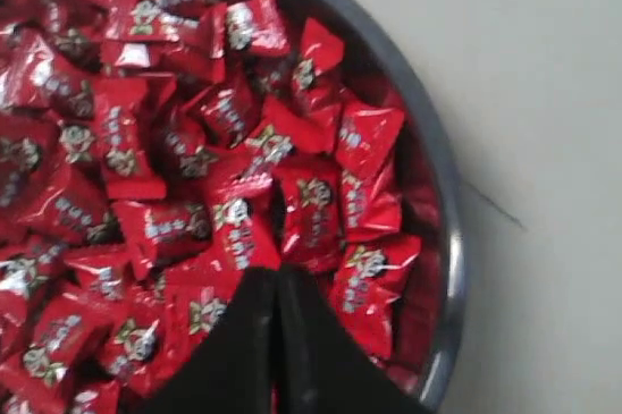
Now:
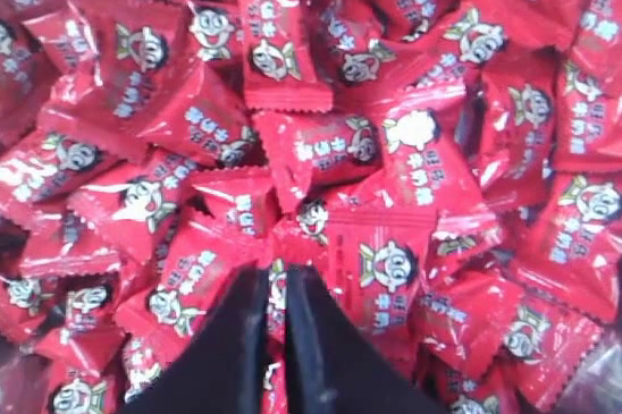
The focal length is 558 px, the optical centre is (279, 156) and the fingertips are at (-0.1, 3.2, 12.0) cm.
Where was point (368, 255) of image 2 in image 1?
[196, 310]
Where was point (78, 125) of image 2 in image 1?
out of view
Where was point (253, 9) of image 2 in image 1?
[104, 125]
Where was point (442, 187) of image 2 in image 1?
[253, 254]
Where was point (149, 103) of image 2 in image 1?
[25, 196]
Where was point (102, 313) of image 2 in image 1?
out of view
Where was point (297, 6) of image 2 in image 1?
[135, 123]
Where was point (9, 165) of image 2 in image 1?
out of view
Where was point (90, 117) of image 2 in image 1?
out of view
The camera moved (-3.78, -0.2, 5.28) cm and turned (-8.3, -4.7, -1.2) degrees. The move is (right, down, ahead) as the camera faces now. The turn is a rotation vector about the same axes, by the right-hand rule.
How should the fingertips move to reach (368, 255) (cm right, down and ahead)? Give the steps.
In image 1: (196, 310)
Lens distortion: small
Without the rotation = (196, 310) rotated by (8.3, 4.7, 1.2) degrees = (242, 224)
Disparity in x = 242 − 368 = -126 px
Pixels from centre = 242 − 279 = -37 px
Depth = (focal length × move right − pixels from centre × move ahead) ÷ disparity = (558 × (-3.78) − (-37) × 5.28) ÷ (-126) = (-2109.24 − (-195.36)) ÷ (-126) = -1913.88 ÷ (-126) = 15.2 cm
Right of the camera = (x − centre x) × depth ÷ focal length = (368 − 279) × 15.2 ÷ 558 = 2.4 cm
Down from the camera = (y − centre y) × depth ÷ focal length = (255 − 156) × 15.2 ÷ 558 = 2.7 cm
Offset = (right, down, depth) − fingertips = (2.4, 2.7, 15.2) − (-0.1, 3.2, 12.0) = (2.5, -0.5, 3.2) cm
If I closed now, would that point be between the fingertips? no
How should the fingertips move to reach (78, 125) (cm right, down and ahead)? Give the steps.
In image 1: out of view, so can't triangulate
Depth by eye ≈ 15.7 cm
Right of the camera = (x − centre x) × depth ÷ focal length = (78 − 279) × 15.7 ÷ 558 = -5.7 cm
Down from the camera = (y − centre y) × depth ÷ focal length = (125 − 156) × 15.7 ÷ 558 = -0.9 cm
Offset = (right, down, depth) − fingertips = (-5.7, -0.9, 15.7) − (-0.1, 3.2, 12.0) = (-5.6, -4.1, 3.7) cm
If I closed now, would that point be between the fingertips? no
